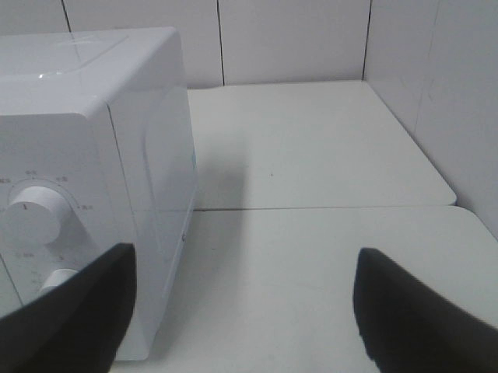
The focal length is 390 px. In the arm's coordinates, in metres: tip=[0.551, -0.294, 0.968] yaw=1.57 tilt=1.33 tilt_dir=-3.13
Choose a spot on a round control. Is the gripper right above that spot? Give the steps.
Round control: pixel (35, 217)
Going straight down, the gripper lands: below the picture
Gap right in the picture ≈ -0.139 m
Gap up in the picture ≈ 0.114 m
Picture right, in the arm's axes = (cos(yaw), sin(yaw)) = (cos(1.57), sin(1.57)) = (0.001, 1.000)
Picture up, in the arm's axes = (-sin(yaw), cos(yaw)) = (-1.000, 0.001)
Move = gap right × picture right + gap up × picture up = -0.139 × (0.001, 1.000) + 0.114 × (-1.000, 0.001) = (-0.114, -0.139) m
Target = tip + move = (0.551, -0.294) + (-0.114, -0.139) = (0.437, -0.433) m
Distance to move = √((-0.114)² + (-0.139)²) = 0.180 m
Lined up (within 0.02 m)? 0.180 ≥ 0.02, so no
